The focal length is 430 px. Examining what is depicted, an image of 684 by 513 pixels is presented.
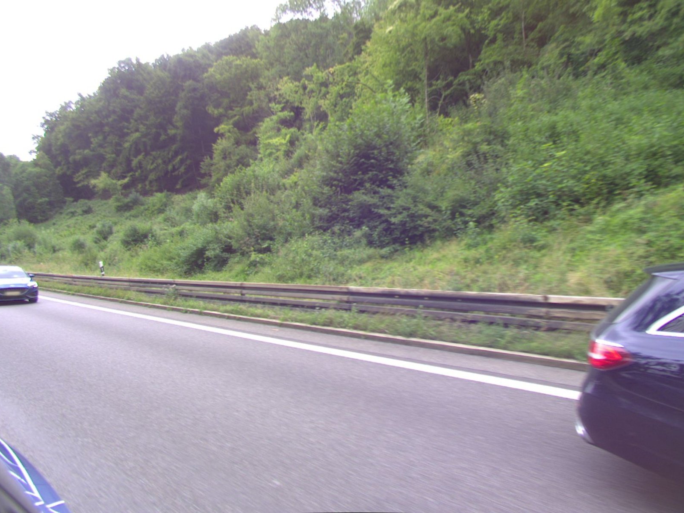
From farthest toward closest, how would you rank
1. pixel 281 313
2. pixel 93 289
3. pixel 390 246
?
pixel 93 289 → pixel 390 246 → pixel 281 313

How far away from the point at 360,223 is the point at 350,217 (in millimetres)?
756

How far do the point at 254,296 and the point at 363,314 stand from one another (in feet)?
18.3

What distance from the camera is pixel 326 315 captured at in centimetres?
884

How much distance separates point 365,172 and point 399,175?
1232mm

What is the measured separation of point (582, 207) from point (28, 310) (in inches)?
666

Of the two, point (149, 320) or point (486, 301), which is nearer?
point (486, 301)

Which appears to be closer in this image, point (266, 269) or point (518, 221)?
point (518, 221)

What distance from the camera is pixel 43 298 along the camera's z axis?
20185 mm

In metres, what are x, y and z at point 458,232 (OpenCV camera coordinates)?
(3.42, -0.69, 12.35)

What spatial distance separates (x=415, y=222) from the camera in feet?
41.0

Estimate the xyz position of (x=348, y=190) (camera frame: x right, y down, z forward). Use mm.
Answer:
(245, -2345, 15587)

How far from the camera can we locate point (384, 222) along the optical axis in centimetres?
1431

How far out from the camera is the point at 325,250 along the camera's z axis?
1366 cm

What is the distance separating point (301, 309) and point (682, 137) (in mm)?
9100

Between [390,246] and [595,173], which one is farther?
[390,246]

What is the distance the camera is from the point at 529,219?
9522 millimetres

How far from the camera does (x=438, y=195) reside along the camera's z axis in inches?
507

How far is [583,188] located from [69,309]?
51.8 feet

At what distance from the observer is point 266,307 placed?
10.6 meters

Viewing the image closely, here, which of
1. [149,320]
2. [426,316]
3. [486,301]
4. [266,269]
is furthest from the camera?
[266,269]

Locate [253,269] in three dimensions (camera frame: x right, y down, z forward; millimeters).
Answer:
(-3501, 484, 17040)

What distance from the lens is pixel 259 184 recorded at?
106 ft
